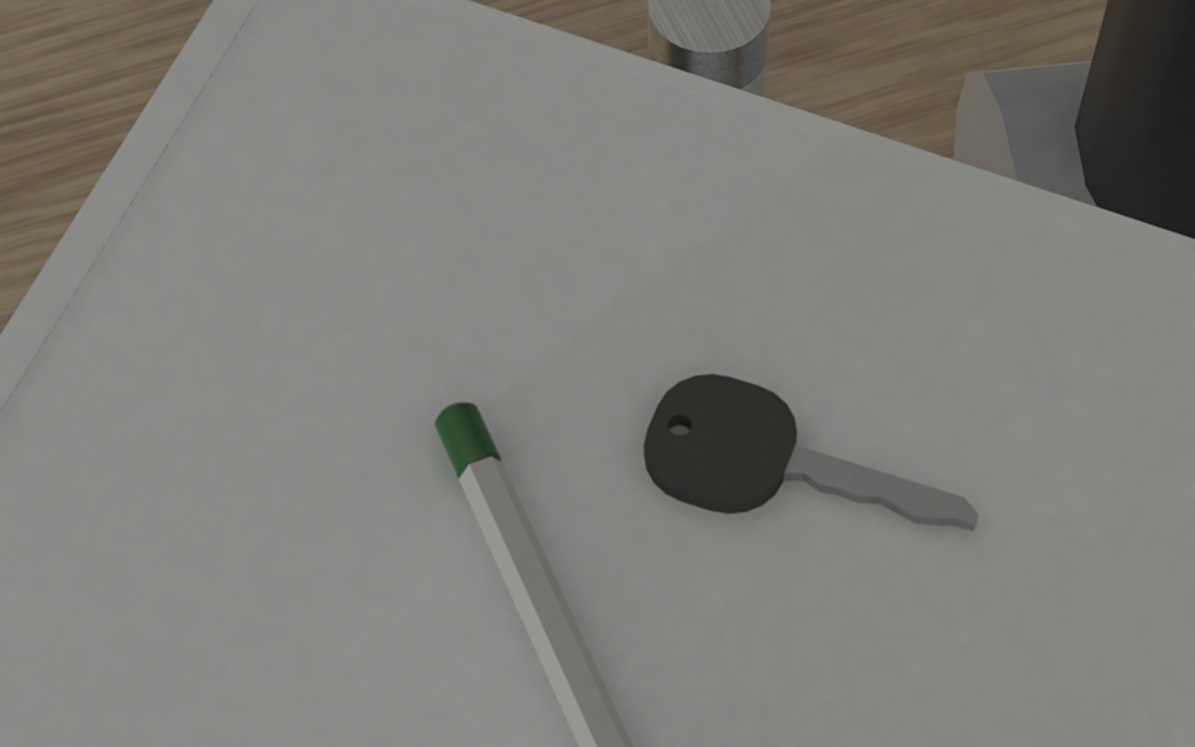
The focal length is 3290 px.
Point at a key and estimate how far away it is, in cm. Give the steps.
Position in the image: (765, 455)
Edge pixels: (650, 422), (976, 522)
Span in pixels = √((976 - 650)² + (522 - 422)²) = 341 px
Real span ≈ 5.6 cm
Depth = focal length × real span / span in pixels = 3290 × 5.6 / 341 = 54.0 cm
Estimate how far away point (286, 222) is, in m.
0.57
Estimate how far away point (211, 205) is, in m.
0.57
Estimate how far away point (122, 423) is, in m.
0.55
